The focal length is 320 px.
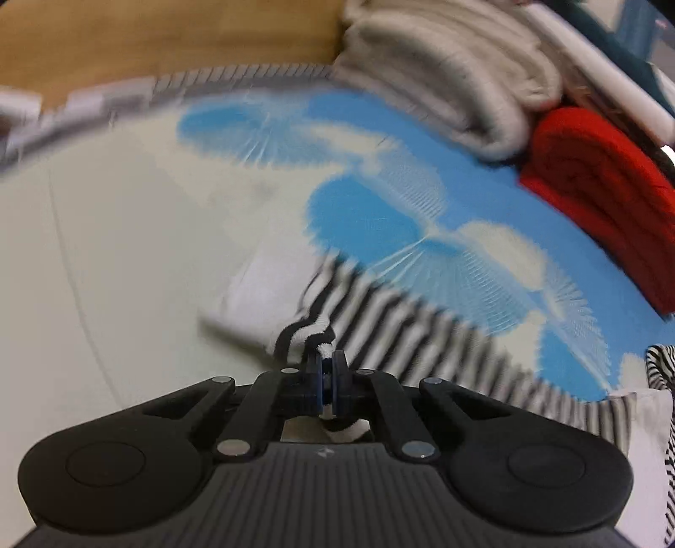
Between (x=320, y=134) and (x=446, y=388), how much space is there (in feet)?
1.508

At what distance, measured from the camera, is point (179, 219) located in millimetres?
269

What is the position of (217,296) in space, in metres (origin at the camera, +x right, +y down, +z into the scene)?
(-0.082, 0.012, 0.222)

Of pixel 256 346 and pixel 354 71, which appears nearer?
pixel 256 346

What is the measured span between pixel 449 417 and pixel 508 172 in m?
0.697

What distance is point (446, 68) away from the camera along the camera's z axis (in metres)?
0.529

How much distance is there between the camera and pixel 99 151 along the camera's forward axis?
1.073 feet

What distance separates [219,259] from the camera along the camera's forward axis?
247 millimetres

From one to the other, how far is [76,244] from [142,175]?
0.408 ft

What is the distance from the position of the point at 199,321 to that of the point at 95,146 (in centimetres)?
35.9

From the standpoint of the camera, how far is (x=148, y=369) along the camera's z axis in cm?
17.1

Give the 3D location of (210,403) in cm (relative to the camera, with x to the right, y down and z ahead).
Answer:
(-3.2, 3.3, 7.6)

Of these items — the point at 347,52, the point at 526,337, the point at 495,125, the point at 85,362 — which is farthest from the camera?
the point at 347,52

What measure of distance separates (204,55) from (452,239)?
61.0 centimetres

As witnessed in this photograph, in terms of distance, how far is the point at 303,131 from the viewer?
456mm

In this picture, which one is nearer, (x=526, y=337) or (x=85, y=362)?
(x=85, y=362)

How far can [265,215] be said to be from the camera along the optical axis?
296 millimetres

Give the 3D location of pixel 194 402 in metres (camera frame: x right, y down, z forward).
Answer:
(-0.039, 0.036, 0.081)

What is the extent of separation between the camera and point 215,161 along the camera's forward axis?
0.349 m

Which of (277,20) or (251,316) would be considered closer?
(251,316)

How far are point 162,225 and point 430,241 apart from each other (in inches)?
10.81

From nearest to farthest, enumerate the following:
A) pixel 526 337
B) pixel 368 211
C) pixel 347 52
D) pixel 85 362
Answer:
pixel 85 362
pixel 526 337
pixel 368 211
pixel 347 52

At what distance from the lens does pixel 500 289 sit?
0.304 metres
